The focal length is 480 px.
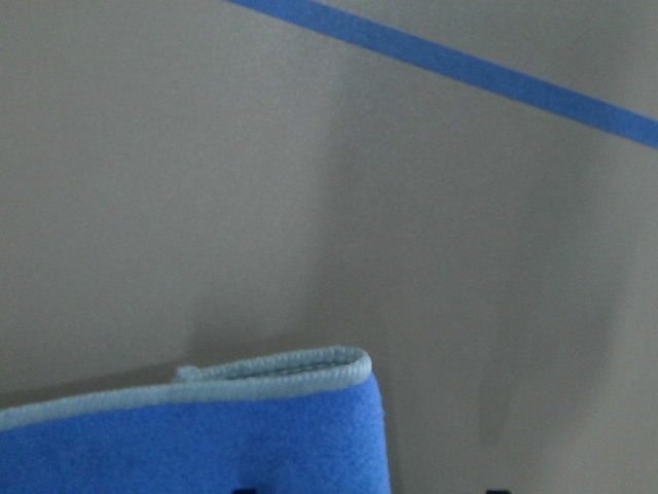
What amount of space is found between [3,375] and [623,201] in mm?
229

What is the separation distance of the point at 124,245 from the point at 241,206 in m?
0.042

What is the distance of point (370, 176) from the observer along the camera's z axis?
17.0 centimetres

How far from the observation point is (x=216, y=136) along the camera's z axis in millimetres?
166

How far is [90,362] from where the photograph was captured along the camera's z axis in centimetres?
16.1

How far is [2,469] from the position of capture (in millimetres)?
150

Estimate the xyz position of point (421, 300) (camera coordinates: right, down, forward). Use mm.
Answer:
(33, 20, 171)

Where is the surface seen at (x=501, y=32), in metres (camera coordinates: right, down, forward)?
(0.063, -0.078, 0.175)

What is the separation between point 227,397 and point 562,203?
0.447ft

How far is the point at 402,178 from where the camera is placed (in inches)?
6.74

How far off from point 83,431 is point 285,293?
7.7 cm

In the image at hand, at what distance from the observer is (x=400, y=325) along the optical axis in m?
0.171

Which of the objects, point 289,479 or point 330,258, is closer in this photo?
point 289,479

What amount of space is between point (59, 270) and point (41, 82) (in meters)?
0.064

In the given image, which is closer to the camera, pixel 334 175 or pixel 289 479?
pixel 289 479

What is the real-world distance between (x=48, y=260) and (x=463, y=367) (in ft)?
0.489

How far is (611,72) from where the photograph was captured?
0.178 m

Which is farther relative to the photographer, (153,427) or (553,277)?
(553,277)

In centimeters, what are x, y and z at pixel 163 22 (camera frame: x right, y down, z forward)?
(-5.8, -7.7, 16.4)

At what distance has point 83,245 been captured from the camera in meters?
0.162

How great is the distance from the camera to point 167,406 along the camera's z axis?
14.7 cm
